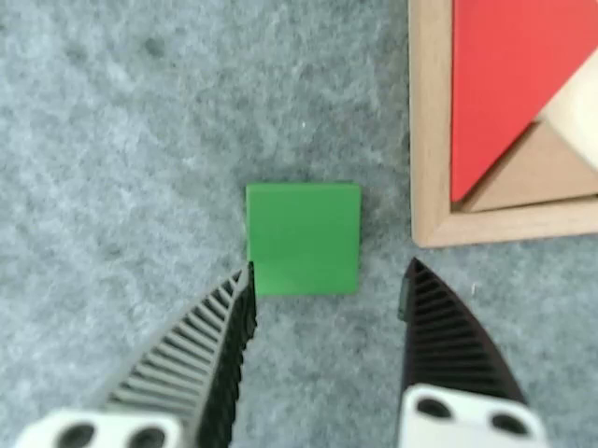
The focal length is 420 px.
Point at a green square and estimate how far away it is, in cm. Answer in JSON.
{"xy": [304, 239], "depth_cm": 13.2}
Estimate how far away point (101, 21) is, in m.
0.124
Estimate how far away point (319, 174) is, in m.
0.137
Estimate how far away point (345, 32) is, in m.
0.127
